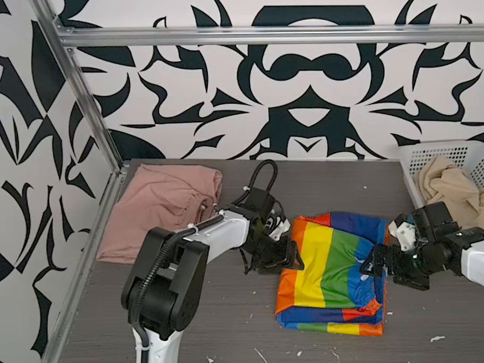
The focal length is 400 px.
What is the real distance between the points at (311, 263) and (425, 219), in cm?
31.6
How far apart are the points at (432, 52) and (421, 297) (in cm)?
61.1
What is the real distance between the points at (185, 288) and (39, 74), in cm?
67.6
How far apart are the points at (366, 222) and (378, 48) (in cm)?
44.4
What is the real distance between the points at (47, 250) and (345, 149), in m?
0.85
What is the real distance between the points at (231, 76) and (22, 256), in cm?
64.9
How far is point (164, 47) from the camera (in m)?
1.00
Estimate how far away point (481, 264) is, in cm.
60.5
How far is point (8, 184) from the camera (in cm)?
81.7
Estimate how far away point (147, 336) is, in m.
0.57
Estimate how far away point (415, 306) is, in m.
0.94
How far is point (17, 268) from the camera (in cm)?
84.5
